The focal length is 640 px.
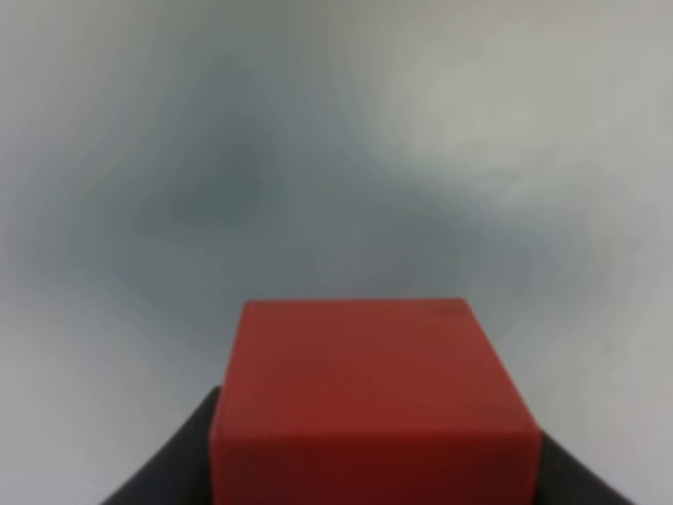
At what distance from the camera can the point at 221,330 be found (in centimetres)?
18.1

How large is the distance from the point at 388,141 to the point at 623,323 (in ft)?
0.265

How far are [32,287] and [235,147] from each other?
71 mm

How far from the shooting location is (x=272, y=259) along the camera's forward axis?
17.4 cm

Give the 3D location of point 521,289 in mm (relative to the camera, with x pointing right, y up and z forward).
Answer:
(48, -9, 173)

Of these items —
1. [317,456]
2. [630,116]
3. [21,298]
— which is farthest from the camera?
[21,298]

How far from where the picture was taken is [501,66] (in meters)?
0.156

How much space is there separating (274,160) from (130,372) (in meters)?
0.076

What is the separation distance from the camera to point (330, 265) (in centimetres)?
17.3

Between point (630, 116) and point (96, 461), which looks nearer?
point (630, 116)

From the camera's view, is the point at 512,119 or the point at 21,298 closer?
the point at 512,119

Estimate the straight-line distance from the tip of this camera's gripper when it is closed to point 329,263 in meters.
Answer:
0.057

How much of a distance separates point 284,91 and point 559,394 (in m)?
0.113

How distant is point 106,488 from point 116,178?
0.097 meters

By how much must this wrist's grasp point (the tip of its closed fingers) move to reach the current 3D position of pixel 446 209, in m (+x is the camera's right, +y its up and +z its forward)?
(0.024, 0.042, 0.044)

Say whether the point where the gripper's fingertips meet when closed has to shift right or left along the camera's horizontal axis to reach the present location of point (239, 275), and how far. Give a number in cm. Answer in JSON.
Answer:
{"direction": "left", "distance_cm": 3.2}

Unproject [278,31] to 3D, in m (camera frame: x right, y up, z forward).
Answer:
(-0.016, 0.055, 0.156)

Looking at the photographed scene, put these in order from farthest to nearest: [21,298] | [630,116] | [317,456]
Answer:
[21,298]
[630,116]
[317,456]

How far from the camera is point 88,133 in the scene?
0.166 m

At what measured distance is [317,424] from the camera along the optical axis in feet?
0.264

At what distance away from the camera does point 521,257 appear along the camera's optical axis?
17.0 centimetres

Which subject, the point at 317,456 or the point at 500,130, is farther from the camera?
the point at 500,130

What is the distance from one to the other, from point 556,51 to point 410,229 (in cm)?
5.6

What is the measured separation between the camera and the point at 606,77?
15.6 cm

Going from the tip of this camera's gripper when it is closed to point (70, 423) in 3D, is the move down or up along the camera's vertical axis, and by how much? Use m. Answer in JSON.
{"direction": "down", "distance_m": 0.020}

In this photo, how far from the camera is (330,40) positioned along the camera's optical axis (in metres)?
0.156

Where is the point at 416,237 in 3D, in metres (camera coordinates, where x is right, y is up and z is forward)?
(0.020, 0.005, 0.170)
